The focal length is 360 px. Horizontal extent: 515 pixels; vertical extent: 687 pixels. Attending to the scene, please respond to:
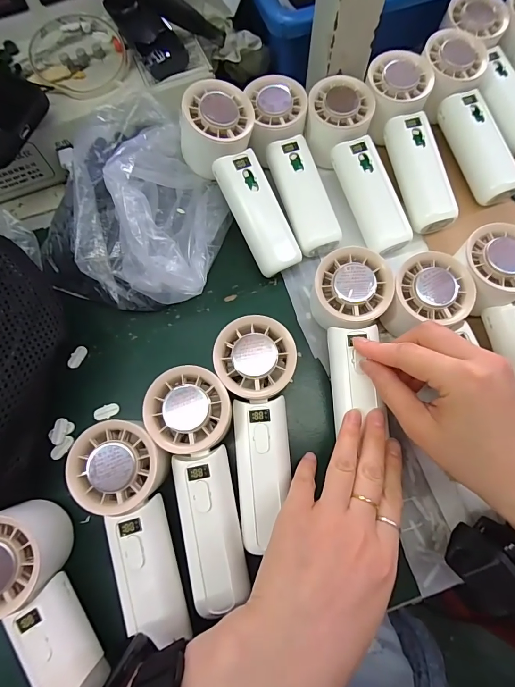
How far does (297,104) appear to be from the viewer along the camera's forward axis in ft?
1.054

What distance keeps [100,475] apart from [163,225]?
0.191 m

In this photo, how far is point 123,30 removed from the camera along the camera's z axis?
326mm

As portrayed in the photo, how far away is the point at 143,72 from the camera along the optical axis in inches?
12.64

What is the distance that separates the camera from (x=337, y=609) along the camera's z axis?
0.582ft

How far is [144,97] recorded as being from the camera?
1.028ft

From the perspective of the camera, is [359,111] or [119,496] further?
[359,111]

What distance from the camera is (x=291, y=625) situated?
6.58 inches

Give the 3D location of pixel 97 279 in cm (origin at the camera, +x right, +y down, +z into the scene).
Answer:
(-13.0, -5.3, 29.6)

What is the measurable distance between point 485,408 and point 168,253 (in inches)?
8.48

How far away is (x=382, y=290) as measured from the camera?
0.888 feet

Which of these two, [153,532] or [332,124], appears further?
[332,124]

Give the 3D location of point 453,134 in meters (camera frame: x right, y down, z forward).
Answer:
(0.183, -0.194, 0.337)

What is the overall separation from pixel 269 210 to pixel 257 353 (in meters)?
0.127

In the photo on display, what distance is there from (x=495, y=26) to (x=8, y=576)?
0.584 meters

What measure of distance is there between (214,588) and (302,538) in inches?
3.23

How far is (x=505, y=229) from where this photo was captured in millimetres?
274

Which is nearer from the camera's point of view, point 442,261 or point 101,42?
point 442,261

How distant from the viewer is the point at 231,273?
1.074ft

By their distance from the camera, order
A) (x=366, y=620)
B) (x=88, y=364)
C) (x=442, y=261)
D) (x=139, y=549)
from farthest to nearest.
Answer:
(x=88, y=364), (x=442, y=261), (x=139, y=549), (x=366, y=620)

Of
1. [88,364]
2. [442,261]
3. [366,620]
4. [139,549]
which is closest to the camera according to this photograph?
[366,620]

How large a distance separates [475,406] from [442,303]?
3.62 inches

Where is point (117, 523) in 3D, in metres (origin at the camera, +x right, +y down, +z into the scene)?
(-0.089, 0.115, 0.232)
